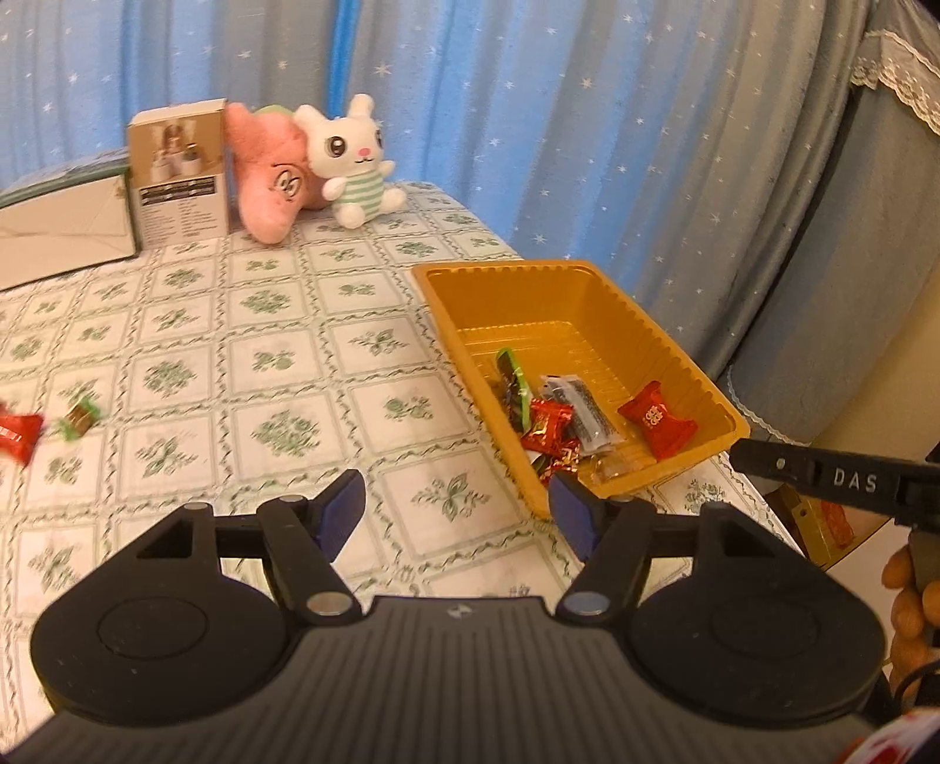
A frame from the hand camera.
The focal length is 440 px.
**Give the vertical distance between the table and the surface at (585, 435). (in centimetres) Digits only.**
2.1

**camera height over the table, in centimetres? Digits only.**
26.8

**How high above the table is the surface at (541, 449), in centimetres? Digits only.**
2.7

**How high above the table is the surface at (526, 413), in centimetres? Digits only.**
2.9

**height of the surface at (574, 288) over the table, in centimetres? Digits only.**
3.8

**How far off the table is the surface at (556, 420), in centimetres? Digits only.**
3.4

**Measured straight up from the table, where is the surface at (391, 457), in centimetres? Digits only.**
0.0

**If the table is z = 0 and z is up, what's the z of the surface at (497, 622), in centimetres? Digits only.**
20.4

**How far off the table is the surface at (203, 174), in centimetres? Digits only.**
9.3

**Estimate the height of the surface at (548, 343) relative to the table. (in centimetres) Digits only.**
0.0

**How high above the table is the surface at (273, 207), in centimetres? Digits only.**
4.8

